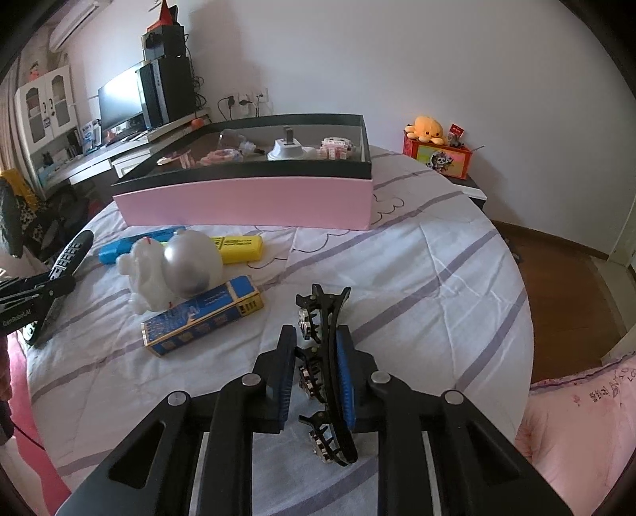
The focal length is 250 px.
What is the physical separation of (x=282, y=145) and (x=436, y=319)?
0.18m

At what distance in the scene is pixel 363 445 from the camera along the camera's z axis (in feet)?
0.28

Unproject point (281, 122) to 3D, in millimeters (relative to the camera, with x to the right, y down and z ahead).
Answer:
(-50, -239, 336)

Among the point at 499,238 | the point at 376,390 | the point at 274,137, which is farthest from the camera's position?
the point at 274,137

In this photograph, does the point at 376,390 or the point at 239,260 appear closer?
the point at 376,390

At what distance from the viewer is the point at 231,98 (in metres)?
1.03

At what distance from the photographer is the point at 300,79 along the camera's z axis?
37.31 inches

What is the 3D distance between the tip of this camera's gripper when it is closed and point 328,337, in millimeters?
21

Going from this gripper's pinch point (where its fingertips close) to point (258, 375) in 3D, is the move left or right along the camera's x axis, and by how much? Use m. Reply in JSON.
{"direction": "left", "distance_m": 0.020}

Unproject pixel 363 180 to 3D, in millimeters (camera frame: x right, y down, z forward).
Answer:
(37, -67, 166)

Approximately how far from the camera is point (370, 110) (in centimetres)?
102.4

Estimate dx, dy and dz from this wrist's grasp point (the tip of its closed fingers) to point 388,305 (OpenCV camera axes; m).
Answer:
(0.044, -0.017, 0.010)

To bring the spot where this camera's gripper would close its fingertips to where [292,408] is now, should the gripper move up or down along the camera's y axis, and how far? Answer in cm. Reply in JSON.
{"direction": "down", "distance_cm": 2.6}

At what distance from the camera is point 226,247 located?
17.1 centimetres

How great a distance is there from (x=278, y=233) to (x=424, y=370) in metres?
0.15

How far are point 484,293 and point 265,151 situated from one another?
0.35 m

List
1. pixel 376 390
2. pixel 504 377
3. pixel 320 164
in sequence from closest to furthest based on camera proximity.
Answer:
1. pixel 376 390
2. pixel 504 377
3. pixel 320 164

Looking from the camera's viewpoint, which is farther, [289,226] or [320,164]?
[289,226]

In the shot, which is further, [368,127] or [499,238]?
[368,127]

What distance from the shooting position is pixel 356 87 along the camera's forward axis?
3.096ft

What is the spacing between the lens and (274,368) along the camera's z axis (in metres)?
0.08

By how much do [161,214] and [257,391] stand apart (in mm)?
219

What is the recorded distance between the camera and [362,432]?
0.206 feet

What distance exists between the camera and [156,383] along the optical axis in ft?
0.35

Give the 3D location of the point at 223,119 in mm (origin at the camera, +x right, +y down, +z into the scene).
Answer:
(-505, -863, 1119)

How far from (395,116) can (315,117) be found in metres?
0.98

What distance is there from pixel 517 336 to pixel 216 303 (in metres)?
0.19
